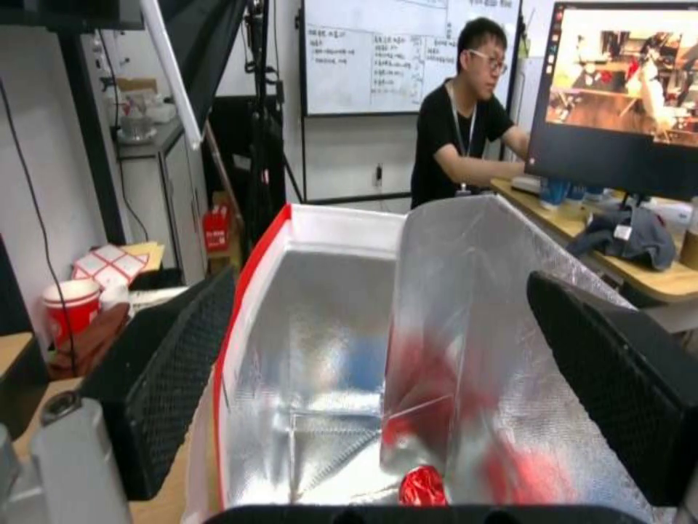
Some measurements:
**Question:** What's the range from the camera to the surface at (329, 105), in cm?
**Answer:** 233.2 centimetres

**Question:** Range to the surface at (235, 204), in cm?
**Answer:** 245.0 centimetres

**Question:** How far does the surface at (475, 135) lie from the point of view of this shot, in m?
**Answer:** 1.718 metres

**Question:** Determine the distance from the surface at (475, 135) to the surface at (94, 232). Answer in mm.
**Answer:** 1596 millimetres

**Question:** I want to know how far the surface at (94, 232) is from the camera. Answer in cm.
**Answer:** 113.1 centimetres

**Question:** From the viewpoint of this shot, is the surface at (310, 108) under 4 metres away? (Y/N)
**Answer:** Y

